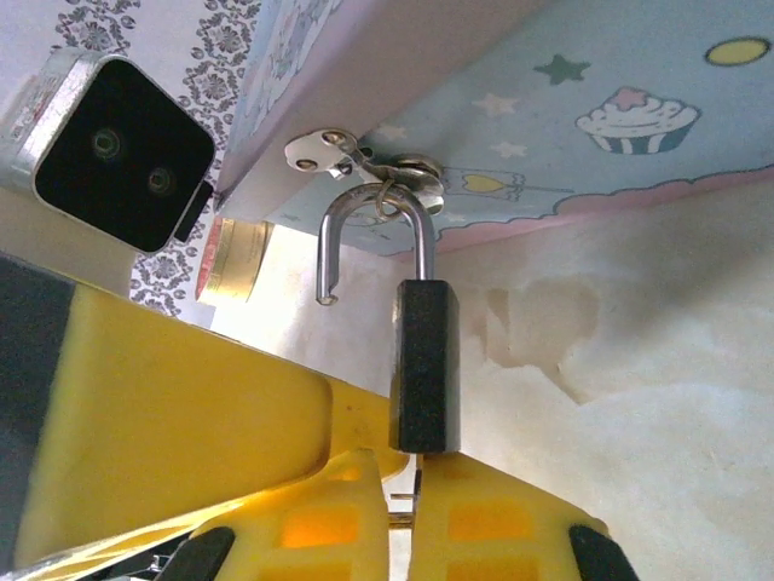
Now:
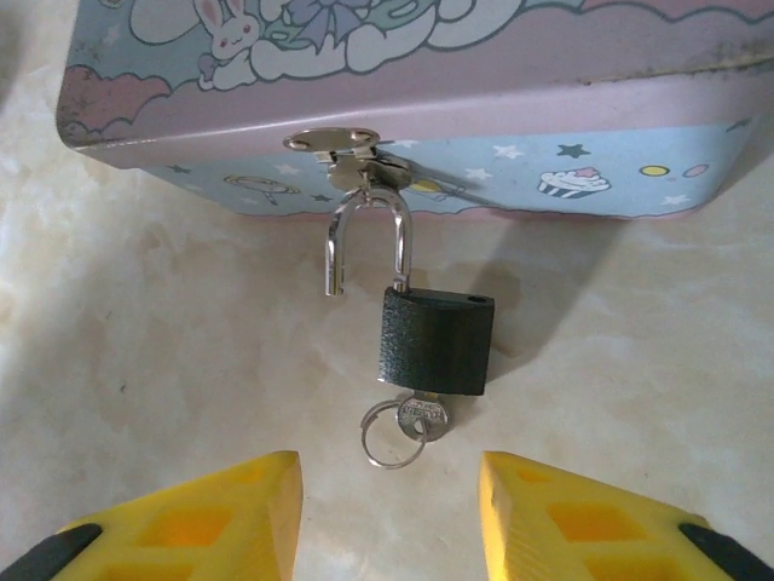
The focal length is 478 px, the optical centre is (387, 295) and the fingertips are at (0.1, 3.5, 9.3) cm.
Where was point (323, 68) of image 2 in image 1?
[288, 79]
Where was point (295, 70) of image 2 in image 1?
[278, 95]
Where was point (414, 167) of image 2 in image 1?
[438, 162]
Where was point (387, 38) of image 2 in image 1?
[318, 23]
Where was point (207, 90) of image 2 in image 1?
[251, 136]
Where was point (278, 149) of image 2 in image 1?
[303, 175]
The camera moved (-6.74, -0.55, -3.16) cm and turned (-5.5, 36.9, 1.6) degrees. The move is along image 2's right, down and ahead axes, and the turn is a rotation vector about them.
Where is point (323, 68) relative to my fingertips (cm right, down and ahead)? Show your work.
Same point in image 1: (288, 79)
Lens distortion: small
Corrected for the turn = (288, 79) rotated by (5.5, -36.9, -1.6) degrees = (-196, -100)
Shift in x = -196 − 323 = -519 px
Pixels from centre = -196 − 387 = -583 px
Depth = (focal length × move right − pixels from centre × move ahead) ÷ shift = (478 × (-6.74) − (-583) × (-3.16)) ÷ (-519) = (-3221.72 − 1842.28) ÷ (-519) = -5064 ÷ (-519) = 9.8 cm
Right of the camera = (x − centre x) × depth ÷ focal length = (323 − 387) × 9.8 ÷ 478 = -1.3 cm
Down from the camera = (y − centre y) × depth ÷ focal length = (68 − 295) × 9.8 ÷ 478 = -4.7 cm
From the fingertips = (right, down, depth) − fingertips = (-1.3, -4.7, 9.8) − (0.1, 3.5, 9.3) = (-1.4, -8.2, 0.5) cm
Between the fingers? no
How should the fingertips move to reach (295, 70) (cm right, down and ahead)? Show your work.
Same point in image 1: (278, 95)
Lens distortion: small
Corrected for the turn = (278, 95) rotated by (5.5, -36.9, -1.6) degrees = (-217, -80)
Shift in x = -217 − 295 = -512 px
Pixels from centre = -217 − 387 = -604 px
Depth = (focal length × move right − pixels from centre × move ahead) ÷ shift = (478 × (-6.74) − (-604) × (-3.16)) ÷ (-512) = (-3221.72 − 1908.64) ÷ (-512) = -5130.36 ÷ (-512) = 10.0 cm
Right of the camera = (x − centre x) × depth ÷ focal length = (295 − 387) × 10.0 ÷ 478 = -1.9 cm
Down from the camera = (y − centre y) × depth ÷ focal length = (70 − 295) × 10.0 ÷ 478 = -4.7 cm
From the fingertips = (right, down, depth) − fingertips = (-1.9, -4.7, 10.0) − (0.1, 3.5, 9.3) = (-2.0, -8.2, 0.7) cm
Between the fingers? no
